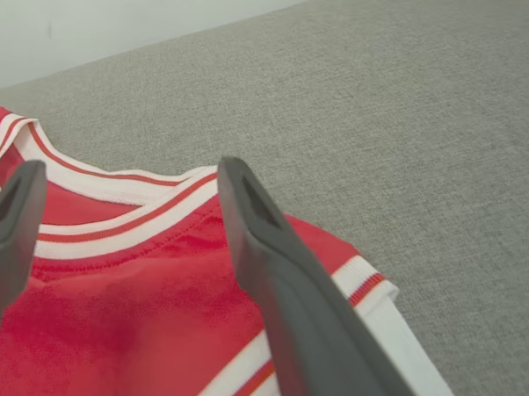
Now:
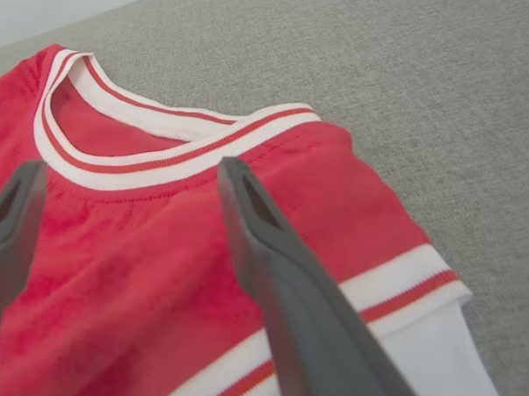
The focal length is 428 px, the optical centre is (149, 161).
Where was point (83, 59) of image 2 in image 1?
[29, 125]
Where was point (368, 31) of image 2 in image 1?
[291, 112]
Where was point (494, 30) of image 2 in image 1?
[397, 117]
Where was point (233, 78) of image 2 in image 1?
[169, 152]
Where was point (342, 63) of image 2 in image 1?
[265, 143]
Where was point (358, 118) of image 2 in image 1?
[275, 199]
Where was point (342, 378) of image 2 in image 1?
on the gripper
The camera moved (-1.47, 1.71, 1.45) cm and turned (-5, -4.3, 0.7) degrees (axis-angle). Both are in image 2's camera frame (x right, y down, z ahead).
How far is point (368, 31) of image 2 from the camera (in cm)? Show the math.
Same point in image 1: (291, 112)
Lens distortion: small
Without the rotation = (291, 112) rotated by (5, 4.3, -0.7) degrees = (329, 70)
Parallax in x = 329 - 368 = -39 px
Pixels from centre = 329 - 149 = 180 px
Depth = (focal length × move right - pixels from centre × move ahead) / parallax = (428 × (-1.47) - 180 × 1.45) / (-39) = (-629.16 - 261) / (-39) = -890.16 / (-39) = 22.8 cm
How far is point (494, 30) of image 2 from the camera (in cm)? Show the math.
Same point in image 1: (397, 117)
Lens distortion: too large to triangulate
Estimated depth ≈ 19.1 cm
